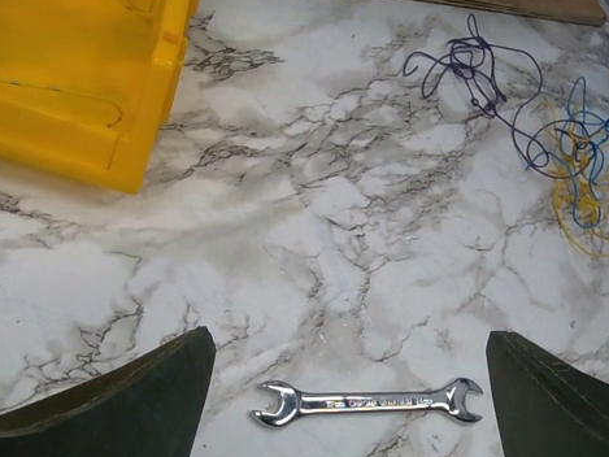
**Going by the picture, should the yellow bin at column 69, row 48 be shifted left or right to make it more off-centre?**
left

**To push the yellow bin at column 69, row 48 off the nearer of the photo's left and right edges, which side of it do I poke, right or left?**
right

